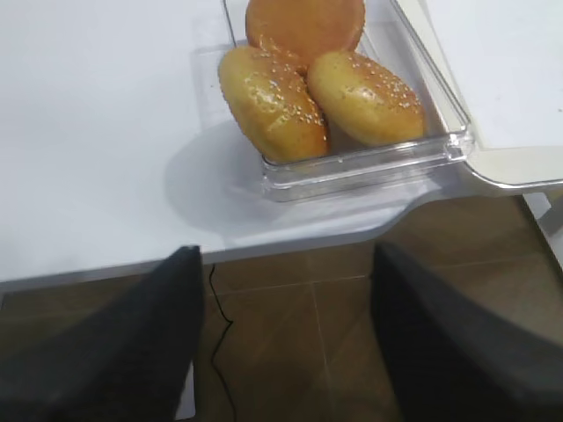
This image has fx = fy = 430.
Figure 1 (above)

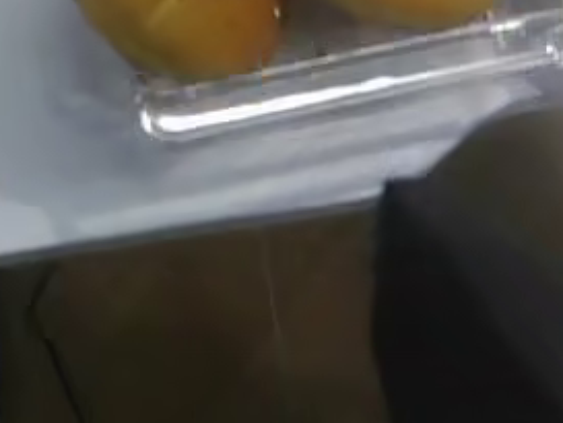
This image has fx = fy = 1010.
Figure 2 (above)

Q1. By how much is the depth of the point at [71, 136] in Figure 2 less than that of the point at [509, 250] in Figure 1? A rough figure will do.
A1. 83 centimetres

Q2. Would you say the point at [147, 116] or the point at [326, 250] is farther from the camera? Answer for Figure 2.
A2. the point at [326, 250]

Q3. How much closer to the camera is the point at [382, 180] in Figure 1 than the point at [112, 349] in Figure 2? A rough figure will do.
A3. 81 centimetres

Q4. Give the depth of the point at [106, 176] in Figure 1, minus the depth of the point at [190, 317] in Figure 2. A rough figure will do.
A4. -79 centimetres

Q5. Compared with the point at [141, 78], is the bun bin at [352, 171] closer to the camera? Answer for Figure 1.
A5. yep

